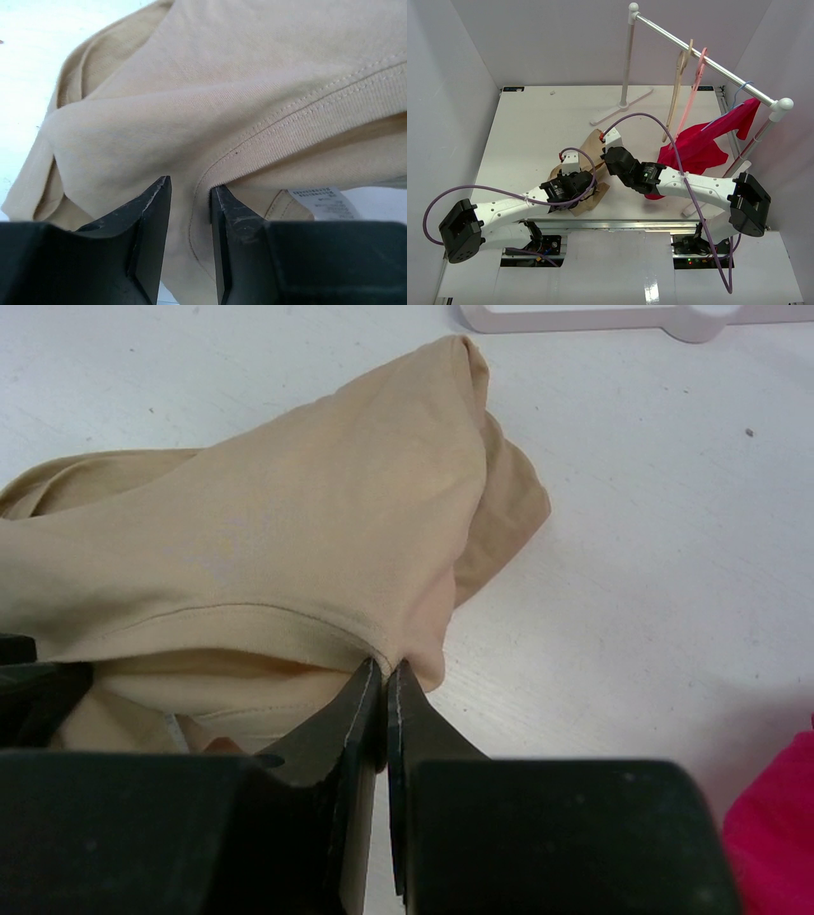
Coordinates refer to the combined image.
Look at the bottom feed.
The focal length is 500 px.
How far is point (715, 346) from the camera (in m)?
0.377
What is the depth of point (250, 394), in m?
0.334
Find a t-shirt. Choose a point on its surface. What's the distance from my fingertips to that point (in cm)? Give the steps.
Where the fingertips would meet: pixel (386, 673), depth ~ 14.9 cm
T-shirt: pixel (280, 534), depth ~ 21.3 cm
Forward = object depth - fingertip depth = 21.3 - 14.9 = 6.4 cm
Right of the fingertips ~ -4.8 cm
Down from the fingertips ~ -5.2 cm
Distance = sqrt(forward**2 + right**2 + down**2) = sqrt(6.4**2 + (-4.8)**2 + (-5.2)**2) = 9.5 cm
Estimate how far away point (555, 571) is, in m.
0.330
